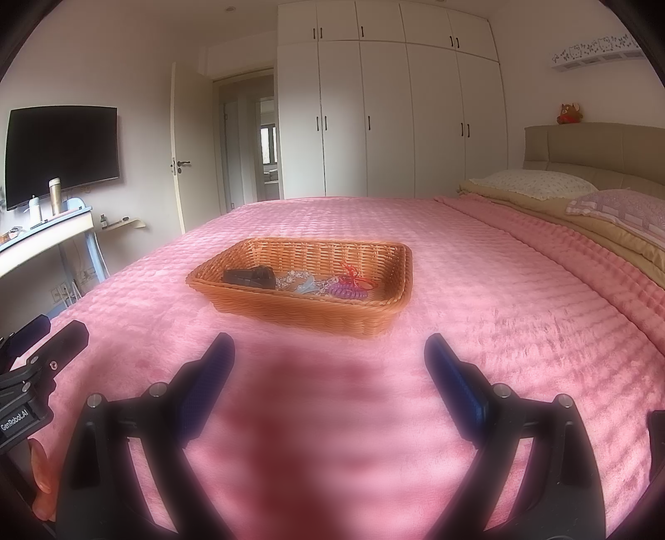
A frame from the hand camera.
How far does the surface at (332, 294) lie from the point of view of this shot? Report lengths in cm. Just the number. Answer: 32.0
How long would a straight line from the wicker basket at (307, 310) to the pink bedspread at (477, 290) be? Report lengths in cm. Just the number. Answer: 27.9
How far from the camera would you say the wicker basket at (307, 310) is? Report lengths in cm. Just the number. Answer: 27.1
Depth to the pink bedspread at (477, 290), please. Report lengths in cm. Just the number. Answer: 36.6
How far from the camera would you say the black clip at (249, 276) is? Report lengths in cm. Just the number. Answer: 32.2
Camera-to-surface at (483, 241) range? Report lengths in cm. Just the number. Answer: 61.4
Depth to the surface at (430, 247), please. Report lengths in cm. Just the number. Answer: 56.9
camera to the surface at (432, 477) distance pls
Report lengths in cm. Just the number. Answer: 12.3
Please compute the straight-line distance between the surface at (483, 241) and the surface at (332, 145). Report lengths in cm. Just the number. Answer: 169.3
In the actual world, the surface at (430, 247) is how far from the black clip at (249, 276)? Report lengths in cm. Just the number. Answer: 42.4
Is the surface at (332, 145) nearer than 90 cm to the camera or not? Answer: No.
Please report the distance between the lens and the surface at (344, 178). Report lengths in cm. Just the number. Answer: 206.1
